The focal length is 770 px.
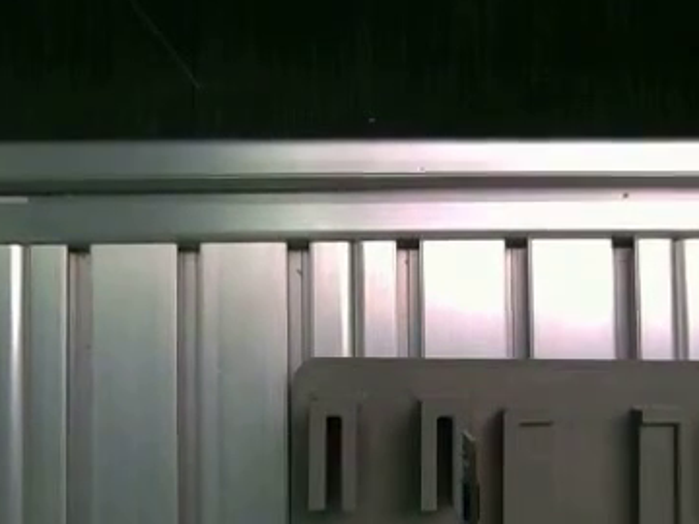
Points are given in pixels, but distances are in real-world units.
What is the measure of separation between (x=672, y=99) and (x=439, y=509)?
980 mm

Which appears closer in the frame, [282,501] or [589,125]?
[282,501]

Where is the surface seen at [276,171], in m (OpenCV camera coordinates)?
(-0.026, -0.032, 0.287)

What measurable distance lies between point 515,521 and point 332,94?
0.920 metres

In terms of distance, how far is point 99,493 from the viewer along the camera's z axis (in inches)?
10.77

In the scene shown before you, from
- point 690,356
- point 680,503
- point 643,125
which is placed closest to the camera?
point 680,503

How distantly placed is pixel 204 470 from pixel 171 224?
0.089 metres

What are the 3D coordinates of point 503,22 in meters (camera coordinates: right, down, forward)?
(0.221, -0.338, 1.114)

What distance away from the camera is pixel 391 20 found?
112.2cm

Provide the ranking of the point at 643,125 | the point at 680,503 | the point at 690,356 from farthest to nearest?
the point at 643,125, the point at 690,356, the point at 680,503

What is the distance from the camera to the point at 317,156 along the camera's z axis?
0.288m

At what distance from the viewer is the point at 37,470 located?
0.276 meters

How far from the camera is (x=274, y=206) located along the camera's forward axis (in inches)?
11.30

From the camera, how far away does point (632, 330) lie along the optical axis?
273mm

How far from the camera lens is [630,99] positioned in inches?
42.74

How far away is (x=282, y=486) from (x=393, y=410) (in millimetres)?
48

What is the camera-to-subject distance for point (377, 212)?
0.931 feet

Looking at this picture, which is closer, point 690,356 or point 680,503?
point 680,503

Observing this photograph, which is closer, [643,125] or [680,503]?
[680,503]

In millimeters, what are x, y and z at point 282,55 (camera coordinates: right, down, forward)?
(-90, -285, 1122)

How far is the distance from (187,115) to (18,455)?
2.907 feet

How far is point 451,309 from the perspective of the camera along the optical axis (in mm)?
276

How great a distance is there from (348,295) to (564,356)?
0.081 meters
